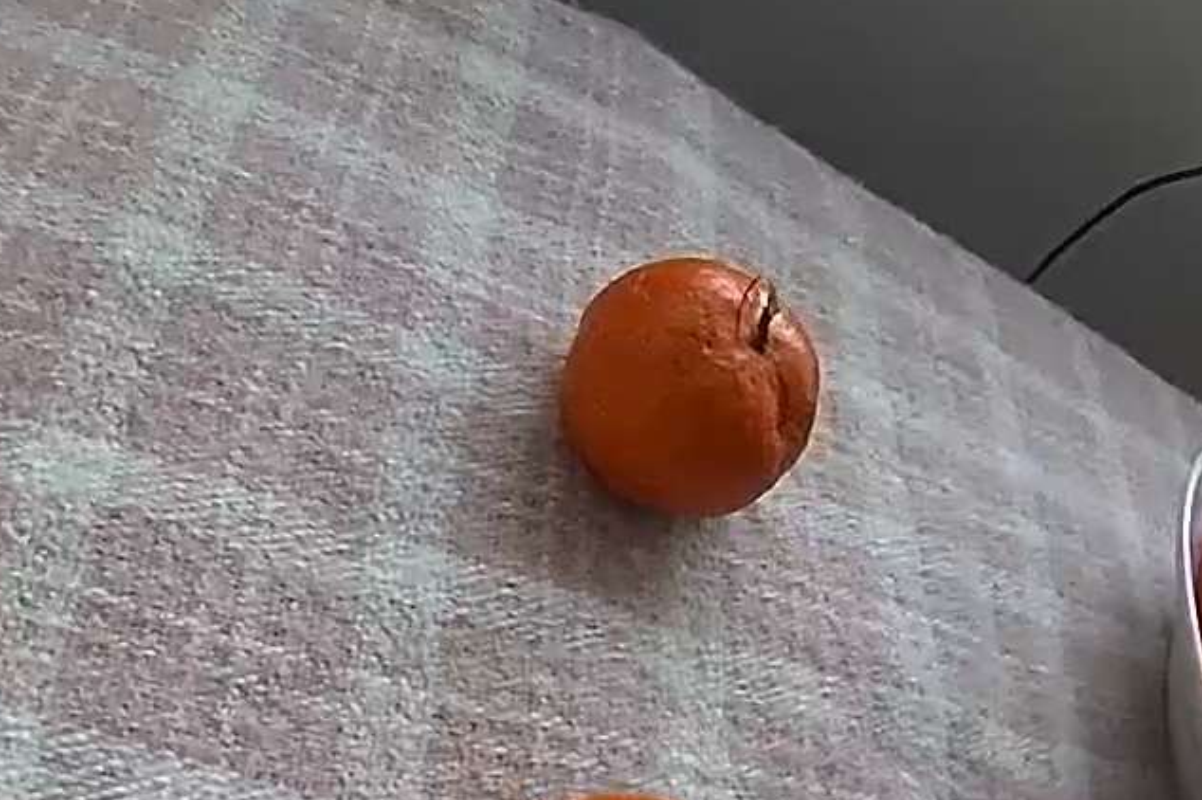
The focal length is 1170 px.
Operator: how wide would u say the small orange fruit @ 685,366 is
I need it in centimeters.
Robot: 4.0 centimeters
